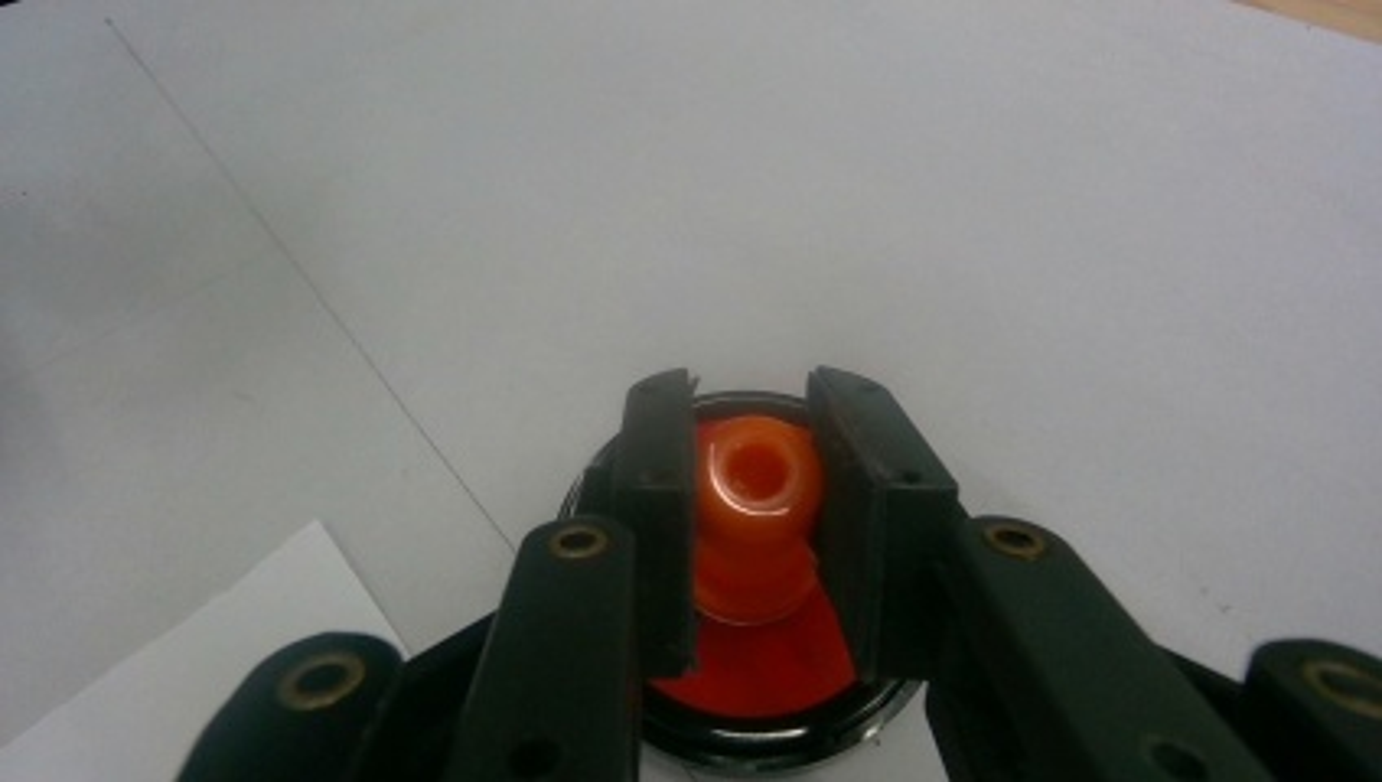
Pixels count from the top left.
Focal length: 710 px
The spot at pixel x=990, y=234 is 0 cm above the table.
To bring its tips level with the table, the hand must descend 3 cm.
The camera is 13 cm above the table.
